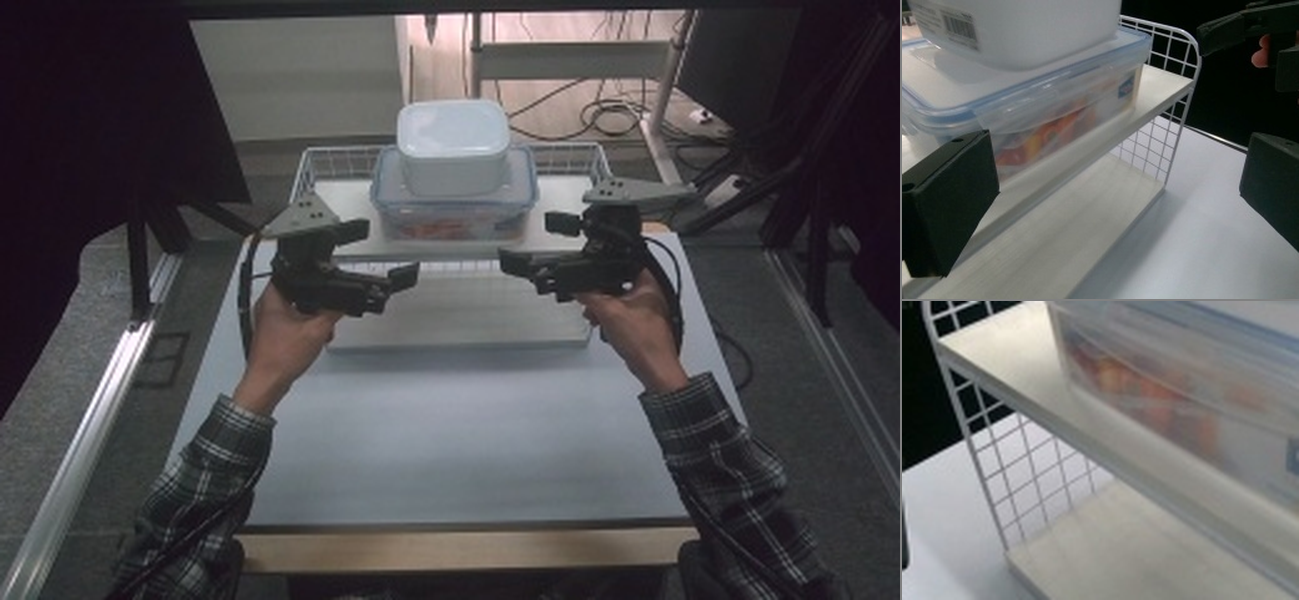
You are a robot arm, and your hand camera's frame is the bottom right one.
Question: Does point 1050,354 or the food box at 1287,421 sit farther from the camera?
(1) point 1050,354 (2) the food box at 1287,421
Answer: (1) point 1050,354

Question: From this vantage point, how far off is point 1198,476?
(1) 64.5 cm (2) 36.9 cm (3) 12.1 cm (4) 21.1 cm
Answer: (4) 21.1 cm

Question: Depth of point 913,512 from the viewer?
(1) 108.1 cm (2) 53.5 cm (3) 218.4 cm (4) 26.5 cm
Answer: (2) 53.5 cm

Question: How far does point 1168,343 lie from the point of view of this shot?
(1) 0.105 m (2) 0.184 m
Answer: (2) 0.184 m

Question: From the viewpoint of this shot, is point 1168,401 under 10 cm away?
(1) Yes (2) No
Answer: (2) No

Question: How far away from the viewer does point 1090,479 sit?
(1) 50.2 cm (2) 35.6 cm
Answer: (1) 50.2 cm

